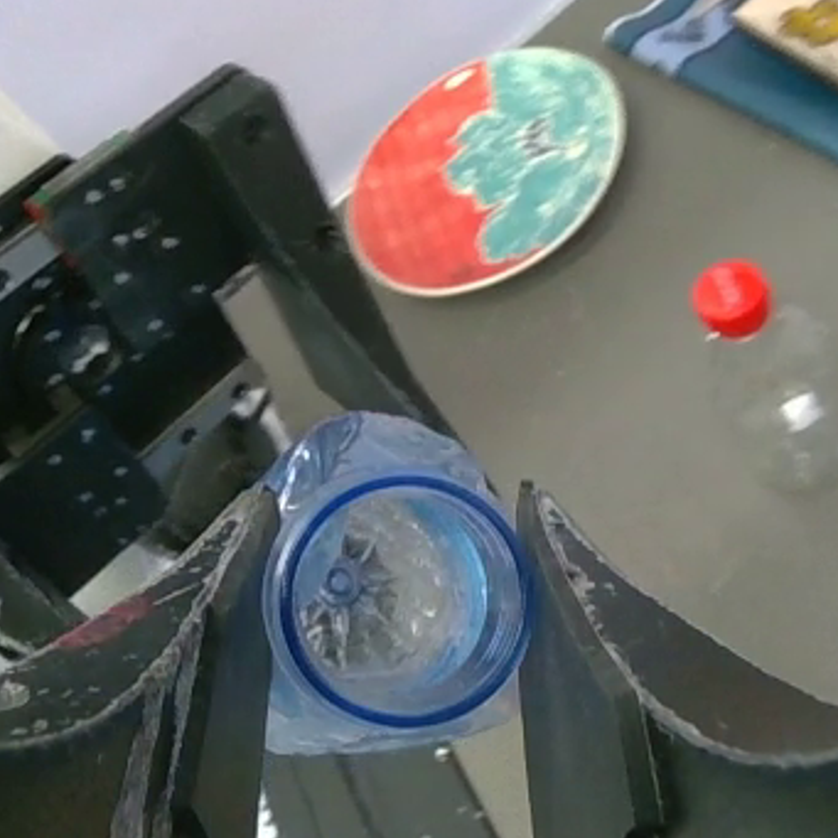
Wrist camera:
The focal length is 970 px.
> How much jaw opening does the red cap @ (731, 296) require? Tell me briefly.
My estimate is 31 mm.
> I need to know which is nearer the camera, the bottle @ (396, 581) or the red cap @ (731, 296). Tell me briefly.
Looks like the bottle.
